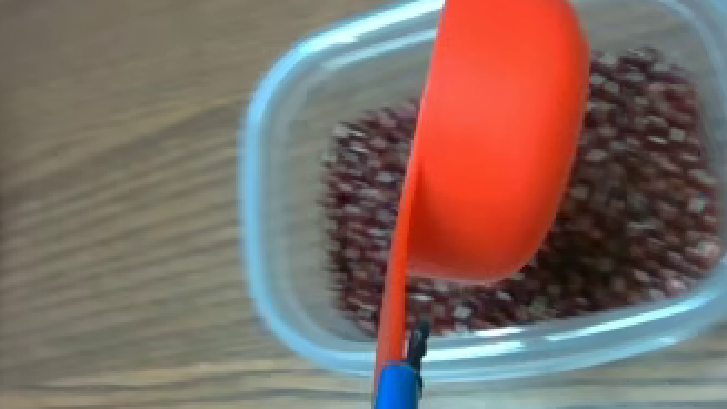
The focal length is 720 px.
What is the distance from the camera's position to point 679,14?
0.215 metres

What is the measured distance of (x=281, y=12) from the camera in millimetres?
350

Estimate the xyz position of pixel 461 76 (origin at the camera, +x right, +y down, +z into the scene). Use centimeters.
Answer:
(1.7, -2.2, 12.9)

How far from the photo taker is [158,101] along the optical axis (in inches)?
14.21

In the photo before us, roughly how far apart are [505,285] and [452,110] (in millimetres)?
131

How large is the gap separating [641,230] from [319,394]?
0.141m

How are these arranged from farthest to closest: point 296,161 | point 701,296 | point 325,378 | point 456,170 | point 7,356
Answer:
point 7,356 > point 325,378 > point 296,161 > point 701,296 > point 456,170

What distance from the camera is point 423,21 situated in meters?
0.237

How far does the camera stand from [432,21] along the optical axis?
0.237 m

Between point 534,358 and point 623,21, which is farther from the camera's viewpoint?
point 623,21

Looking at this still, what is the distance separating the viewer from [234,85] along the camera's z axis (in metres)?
0.348

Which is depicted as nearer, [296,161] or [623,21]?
[623,21]

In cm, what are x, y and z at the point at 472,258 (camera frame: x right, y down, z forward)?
(2.1, 1.1, 13.9)

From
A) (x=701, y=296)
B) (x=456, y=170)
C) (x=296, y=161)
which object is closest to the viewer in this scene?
(x=456, y=170)

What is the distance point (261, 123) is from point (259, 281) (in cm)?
5.3

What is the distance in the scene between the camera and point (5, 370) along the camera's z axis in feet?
1.143

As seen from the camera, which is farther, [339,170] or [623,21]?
[339,170]

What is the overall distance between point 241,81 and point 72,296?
0.424 feet

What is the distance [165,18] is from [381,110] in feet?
0.513

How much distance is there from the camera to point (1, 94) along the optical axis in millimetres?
400

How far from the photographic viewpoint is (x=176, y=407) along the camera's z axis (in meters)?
0.310

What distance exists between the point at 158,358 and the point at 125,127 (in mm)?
117

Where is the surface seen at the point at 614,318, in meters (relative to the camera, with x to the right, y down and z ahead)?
(0.068, 0.031, 0.189)
